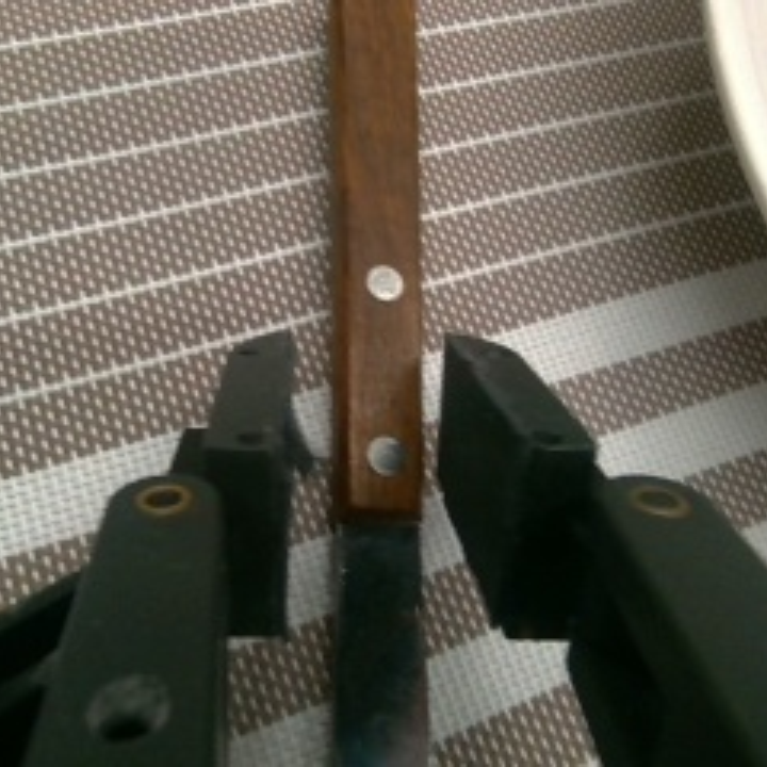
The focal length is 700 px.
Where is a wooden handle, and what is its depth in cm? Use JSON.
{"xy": [378, 442], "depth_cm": 9.6}
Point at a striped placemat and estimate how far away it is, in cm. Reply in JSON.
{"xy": [87, 135], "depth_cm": 12.4}
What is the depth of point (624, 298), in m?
0.131
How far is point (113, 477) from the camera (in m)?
0.108
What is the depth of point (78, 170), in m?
0.121
